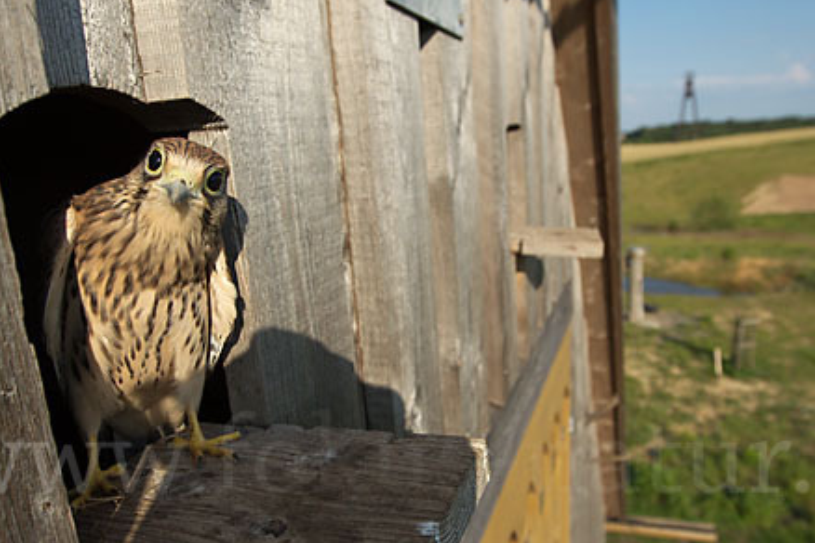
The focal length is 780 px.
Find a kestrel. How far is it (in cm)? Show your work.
Location: (142, 302)
Endpoints: (112, 488), (172, 138)
Apparent span = √((172 − 112)² + (488 − 138)²) = 355 px
Actual span ≈ 24.6 cm
Depth = focal length × actual span ÷ apparent span = 780 × 24.6 ÷ 355 = 54.1 cm
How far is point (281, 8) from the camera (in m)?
0.538
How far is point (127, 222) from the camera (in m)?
0.518
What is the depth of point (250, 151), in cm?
51.7
